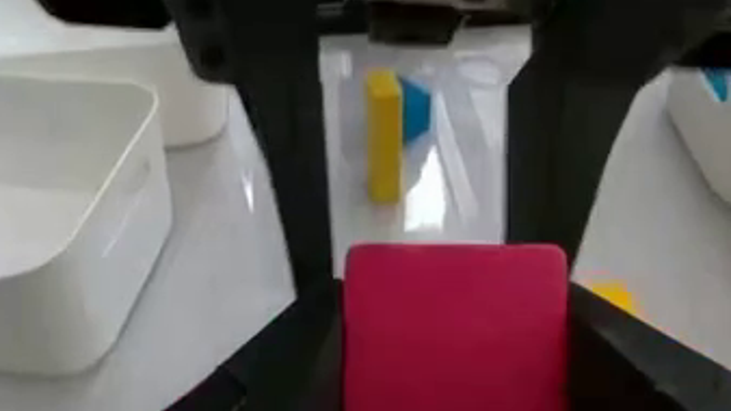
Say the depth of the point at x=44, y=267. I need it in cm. 27.7 centimeters
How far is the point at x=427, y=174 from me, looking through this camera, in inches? 17.3 inches
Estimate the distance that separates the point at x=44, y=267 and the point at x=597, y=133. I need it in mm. 225 millimeters
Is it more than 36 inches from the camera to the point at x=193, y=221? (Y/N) N
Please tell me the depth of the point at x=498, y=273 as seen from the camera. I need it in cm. 9.2 centimeters
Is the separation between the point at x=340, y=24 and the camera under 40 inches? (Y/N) Y
